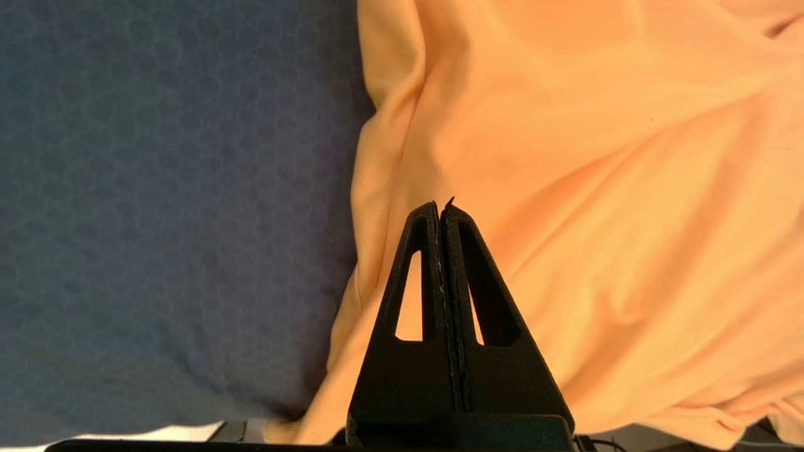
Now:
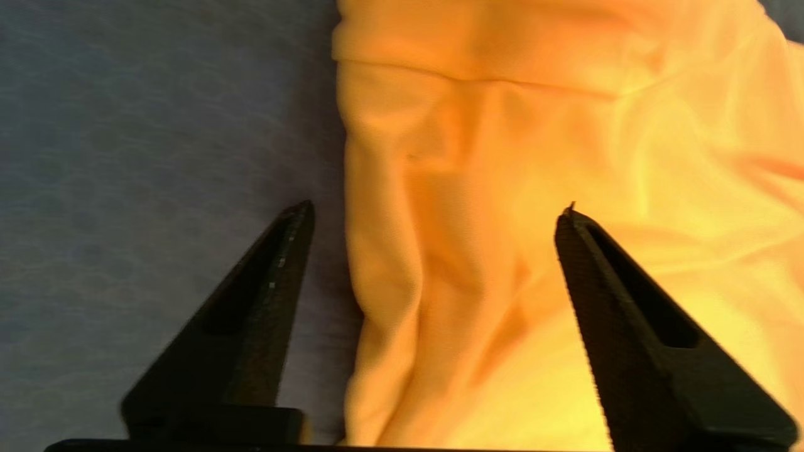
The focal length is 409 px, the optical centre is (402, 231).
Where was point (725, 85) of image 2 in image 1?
out of view
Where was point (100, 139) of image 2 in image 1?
out of view
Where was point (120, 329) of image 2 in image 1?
[154, 106]
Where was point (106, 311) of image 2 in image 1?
[143, 85]
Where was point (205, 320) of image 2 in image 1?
on the gripper
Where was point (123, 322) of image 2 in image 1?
[157, 98]
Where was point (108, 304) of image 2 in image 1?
[145, 78]
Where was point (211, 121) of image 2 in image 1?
out of view
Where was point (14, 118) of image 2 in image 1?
out of view
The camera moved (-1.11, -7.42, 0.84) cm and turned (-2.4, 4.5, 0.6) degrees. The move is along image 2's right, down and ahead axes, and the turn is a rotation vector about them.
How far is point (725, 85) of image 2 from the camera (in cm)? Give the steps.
Match in image 1: out of view, so can't triangulate
Depth ~ 16.0 cm
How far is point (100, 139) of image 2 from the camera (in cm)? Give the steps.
Match in image 1: out of view, so can't triangulate
Depth ~ 10.3 cm
